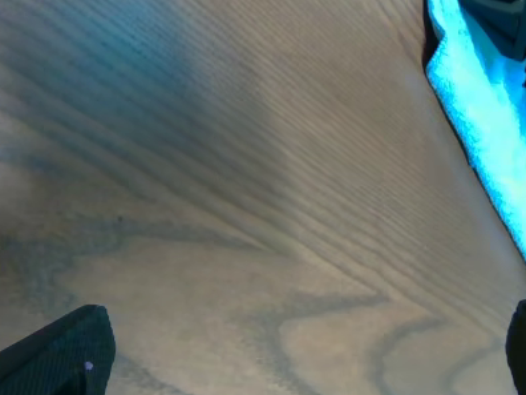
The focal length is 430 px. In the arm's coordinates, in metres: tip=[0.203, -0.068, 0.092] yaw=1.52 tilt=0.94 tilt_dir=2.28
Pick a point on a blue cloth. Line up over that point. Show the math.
Blue cloth: at (498, 112)
Where the gripper would land: (112, 280)
Gap right in the image ≈ 0.335 m
Gap up in the image ≈ 0.131 m
Image right, in the arm's axes = (cos(yaw), sin(yaw)) = (cos(1.52), sin(1.52)) = (0.051, 0.999)
Image up, in the arm's axes = (-sin(yaw), cos(yaw)) = (-0.999, 0.051)
Move = gap right × image right + gap up × image up = 0.335 × (0.051, 0.999) + 0.131 × (-0.999, 0.051) = (-0.114, 0.341) m
New position = tip + move = (0.203, -0.068) + (-0.114, 0.341) = (0.089, 0.273) m
Distance to move = √((-0.114)² + 0.341²) = 0.360 m
Lined up already (within 0.02 m)? 0.360 ≥ 0.02, so no
